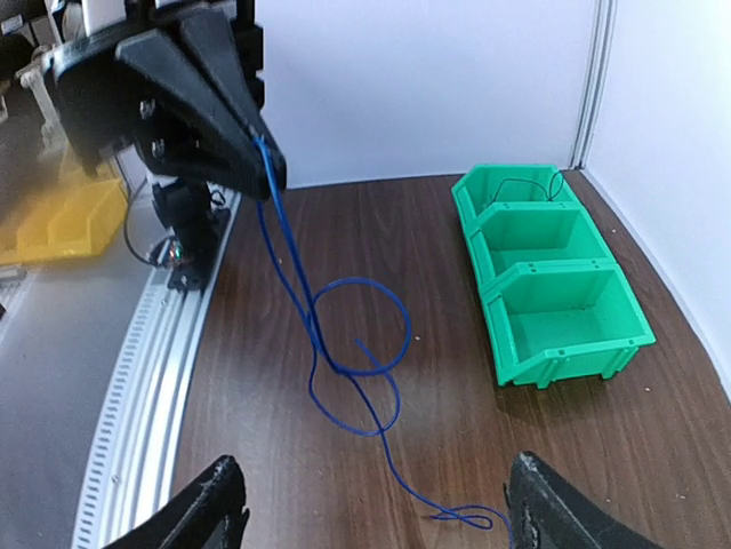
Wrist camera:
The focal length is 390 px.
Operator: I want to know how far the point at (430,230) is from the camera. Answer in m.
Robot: 0.610
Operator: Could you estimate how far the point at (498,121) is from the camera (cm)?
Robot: 71.0
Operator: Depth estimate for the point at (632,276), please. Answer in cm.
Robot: 51.0
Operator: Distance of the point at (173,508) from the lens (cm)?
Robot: 6.2
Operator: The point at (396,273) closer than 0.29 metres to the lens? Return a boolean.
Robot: false
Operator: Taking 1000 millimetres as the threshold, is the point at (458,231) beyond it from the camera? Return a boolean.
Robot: false
